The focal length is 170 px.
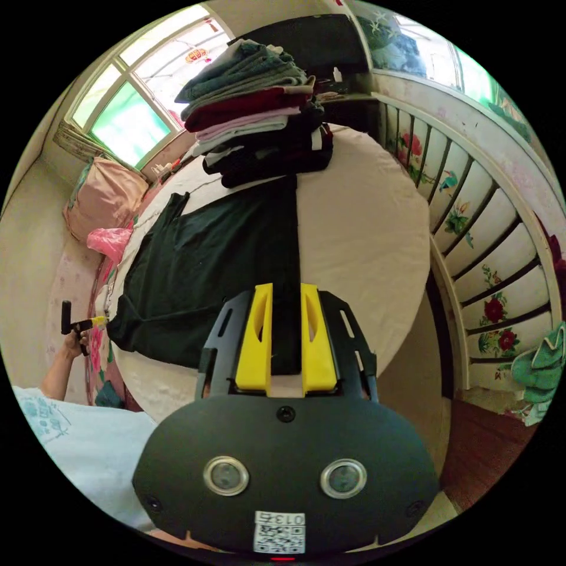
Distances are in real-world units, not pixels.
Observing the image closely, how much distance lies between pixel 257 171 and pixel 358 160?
0.258m

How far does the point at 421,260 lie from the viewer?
204mm

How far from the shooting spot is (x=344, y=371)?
0.209 feet

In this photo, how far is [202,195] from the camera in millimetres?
469

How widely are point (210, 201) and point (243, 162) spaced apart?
0.165m

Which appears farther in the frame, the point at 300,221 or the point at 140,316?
the point at 140,316

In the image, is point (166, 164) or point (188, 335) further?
point (166, 164)

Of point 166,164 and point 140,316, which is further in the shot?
point 166,164

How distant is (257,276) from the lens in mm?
278

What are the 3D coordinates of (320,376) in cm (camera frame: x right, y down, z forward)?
(1.5, 3.6, 6.3)

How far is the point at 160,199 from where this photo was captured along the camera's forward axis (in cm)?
64.2

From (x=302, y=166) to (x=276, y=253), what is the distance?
0.245m

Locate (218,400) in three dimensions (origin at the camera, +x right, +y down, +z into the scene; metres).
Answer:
(-0.023, 0.039, 0.048)

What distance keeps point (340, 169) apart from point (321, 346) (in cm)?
40.6

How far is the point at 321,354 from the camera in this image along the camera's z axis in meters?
0.072

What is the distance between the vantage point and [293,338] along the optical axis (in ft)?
0.750

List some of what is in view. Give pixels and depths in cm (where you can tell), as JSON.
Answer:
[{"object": "beige cloth", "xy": [365, 236], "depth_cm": 24.6}, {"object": "painted white railing", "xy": [471, 236]}, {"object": "pink bag", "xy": [108, 241]}]

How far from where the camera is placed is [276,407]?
0.153 feet
